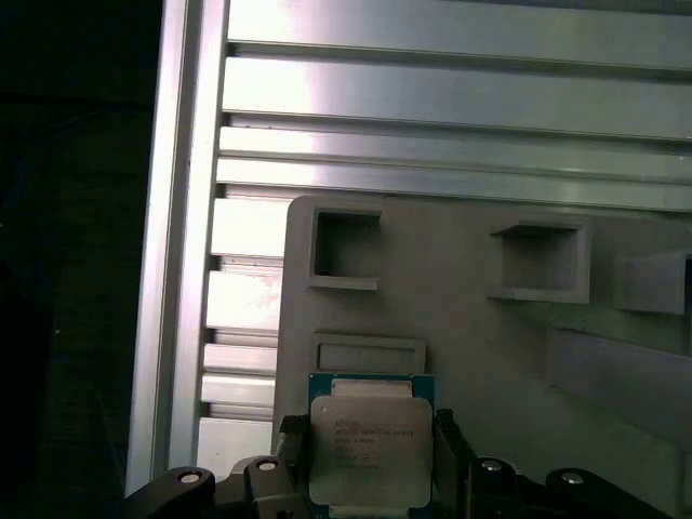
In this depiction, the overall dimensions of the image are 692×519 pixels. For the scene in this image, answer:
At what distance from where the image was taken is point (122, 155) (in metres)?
1.082

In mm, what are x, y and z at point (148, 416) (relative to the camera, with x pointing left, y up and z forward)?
(106, -83, 231)

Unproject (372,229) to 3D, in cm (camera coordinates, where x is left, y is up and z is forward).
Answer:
(-1.5, 1.8, 22.8)

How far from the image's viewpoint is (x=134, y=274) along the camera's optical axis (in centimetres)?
107.3

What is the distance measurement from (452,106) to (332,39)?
77mm

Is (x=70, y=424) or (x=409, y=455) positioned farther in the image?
(x=70, y=424)

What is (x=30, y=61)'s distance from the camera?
42.68 inches

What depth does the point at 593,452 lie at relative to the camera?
0.734 ft

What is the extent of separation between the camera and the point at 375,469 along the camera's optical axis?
0.147 meters

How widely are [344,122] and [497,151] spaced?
8.7 cm

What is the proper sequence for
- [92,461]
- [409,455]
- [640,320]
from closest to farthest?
[409,455], [640,320], [92,461]

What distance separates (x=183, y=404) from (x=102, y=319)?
0.986 m

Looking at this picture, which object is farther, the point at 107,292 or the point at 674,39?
the point at 107,292

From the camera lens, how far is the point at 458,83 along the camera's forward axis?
0.238 meters

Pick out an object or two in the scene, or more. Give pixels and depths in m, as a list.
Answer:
- grey plate (465, 336): 0.225 m
- cpu (370, 448): 0.147 m

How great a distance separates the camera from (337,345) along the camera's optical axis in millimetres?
216

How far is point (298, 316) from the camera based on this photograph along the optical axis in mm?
226

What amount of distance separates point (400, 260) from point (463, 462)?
12.3 cm
